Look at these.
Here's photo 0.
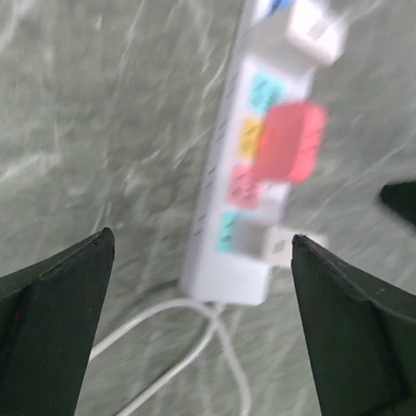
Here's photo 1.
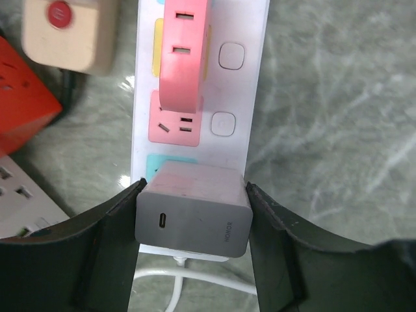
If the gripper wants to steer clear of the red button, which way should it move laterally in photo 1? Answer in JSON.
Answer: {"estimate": "right"}
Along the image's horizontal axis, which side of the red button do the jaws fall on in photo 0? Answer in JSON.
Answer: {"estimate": "left"}
